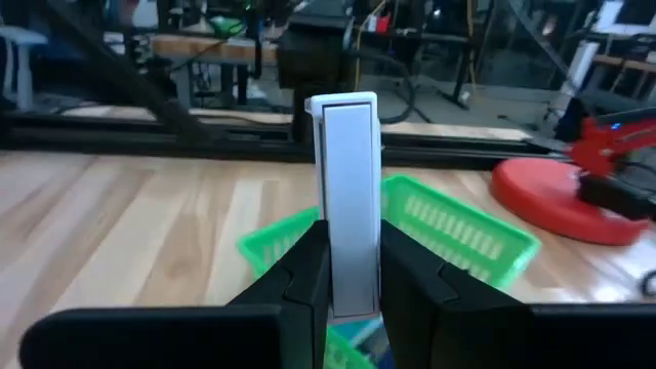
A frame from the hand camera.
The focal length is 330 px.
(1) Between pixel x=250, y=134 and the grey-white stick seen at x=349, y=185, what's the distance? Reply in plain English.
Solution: Measured in 3D, the distance from pixel x=250, y=134 to the grey-white stick seen at x=349, y=185 is 372 mm.
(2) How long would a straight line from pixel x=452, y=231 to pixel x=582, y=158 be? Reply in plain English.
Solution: A string stretched from pixel x=452, y=231 to pixel x=582, y=158 would measure 198 mm.
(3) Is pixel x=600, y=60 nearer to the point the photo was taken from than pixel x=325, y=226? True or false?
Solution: False
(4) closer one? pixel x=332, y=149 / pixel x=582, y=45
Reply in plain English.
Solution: Measured from the camera, the closer of pixel x=332, y=149 and pixel x=582, y=45 is pixel x=332, y=149.
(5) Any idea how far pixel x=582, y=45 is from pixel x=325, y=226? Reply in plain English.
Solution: Measured in 3D, the distance from pixel x=582, y=45 to pixel x=325, y=226 is 4483 mm.
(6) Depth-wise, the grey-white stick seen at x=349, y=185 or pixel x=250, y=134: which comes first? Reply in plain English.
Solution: Of the two, the grey-white stick seen at x=349, y=185 and pixel x=250, y=134, the one nearest the camera is the grey-white stick seen at x=349, y=185.
